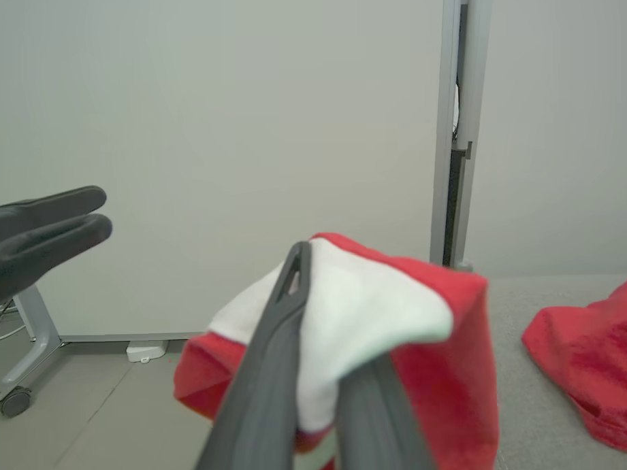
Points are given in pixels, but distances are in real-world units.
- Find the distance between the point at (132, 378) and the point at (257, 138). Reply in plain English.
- The point at (257, 138) lies at a distance from the point at (132, 378) of about 66.3 cm.
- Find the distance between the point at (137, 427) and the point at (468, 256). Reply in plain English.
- The point at (468, 256) lies at a distance from the point at (137, 427) of about 79.7 cm.
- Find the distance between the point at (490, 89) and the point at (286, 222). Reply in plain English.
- The point at (286, 222) lies at a distance from the point at (490, 89) of about 46.5 cm.
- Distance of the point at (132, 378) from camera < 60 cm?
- no
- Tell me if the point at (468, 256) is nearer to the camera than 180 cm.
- yes
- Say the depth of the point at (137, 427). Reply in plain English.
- The distance between the lens and the point at (137, 427) is 69.1 cm.
